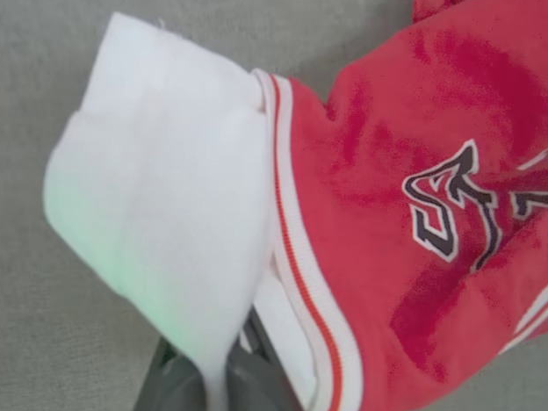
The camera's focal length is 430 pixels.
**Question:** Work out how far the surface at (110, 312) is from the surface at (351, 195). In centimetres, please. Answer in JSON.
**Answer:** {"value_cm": 11.9}

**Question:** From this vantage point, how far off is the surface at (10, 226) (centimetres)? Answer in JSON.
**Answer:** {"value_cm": 18.5}

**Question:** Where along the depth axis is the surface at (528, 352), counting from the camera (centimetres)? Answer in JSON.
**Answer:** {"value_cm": 24.0}

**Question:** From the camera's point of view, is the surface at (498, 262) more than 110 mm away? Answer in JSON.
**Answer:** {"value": true}

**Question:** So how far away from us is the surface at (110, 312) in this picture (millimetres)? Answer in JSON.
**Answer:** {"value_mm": 190}

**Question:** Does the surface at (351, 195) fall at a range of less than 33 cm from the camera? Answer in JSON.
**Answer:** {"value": true}

